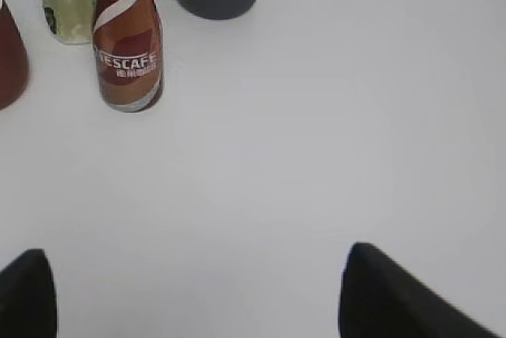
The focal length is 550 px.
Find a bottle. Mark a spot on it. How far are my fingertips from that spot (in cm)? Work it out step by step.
Where the fingertips would meet: pixel (202, 290), depth ≈ 12.1 cm
Bottle: pixel (127, 22), depth ≈ 41.2 cm
Forward = object depth - fingertip depth = 41.2 - 12.1 = 29.1 cm
Right of the fingertips ≈ -5.9 cm
Down from the fingertips ≈ -14.0 cm
Distance = √(forward² + right² + down²) = √(29.1² + (-5.9)² + (-14.0)²) = 32.8 cm
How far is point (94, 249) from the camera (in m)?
0.396
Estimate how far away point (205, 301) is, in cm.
37.6
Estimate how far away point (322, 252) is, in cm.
40.1
